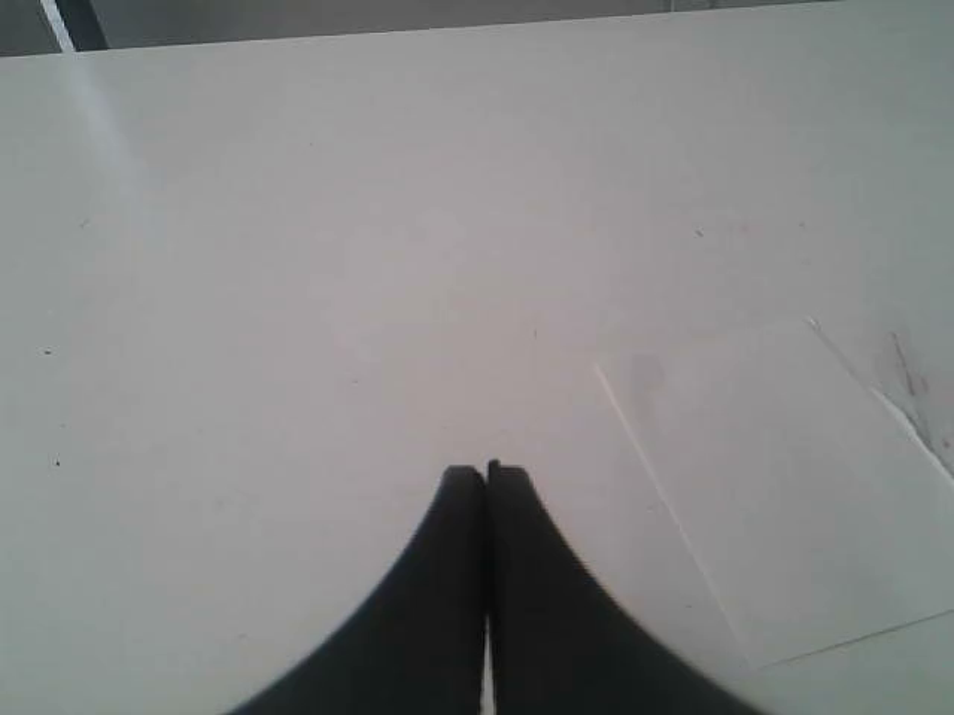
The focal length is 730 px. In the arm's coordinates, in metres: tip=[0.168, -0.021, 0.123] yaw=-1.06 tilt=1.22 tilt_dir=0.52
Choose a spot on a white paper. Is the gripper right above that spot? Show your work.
White paper: pixel (781, 477)
Where the gripper would land: below the picture
Error right in the picture ≈ 0.112 m
Error up in the picture ≈ 0.104 m
Picture right, in the arm's axes = (cos(yaw), sin(yaw)) = (cos(-1.06), sin(-1.06)) = (0.489, -0.872)
Picture up, in the arm's axes = (-sin(yaw), cos(yaw)) = (0.872, 0.489)
Move = error right * picture right + error up * picture up = 0.112 * (0.489, -0.872) + 0.104 * (0.872, 0.489) = (0.145, -0.047) m
Target = tip + move = (0.168, -0.021) + (0.145, -0.047) = (0.313, -0.068) m
Distance to move = sqrt(0.145^2 + (-0.047)^2) = 0.152 m
Lined up (within 0.02 m)? 0.152 >= 0.02, so no
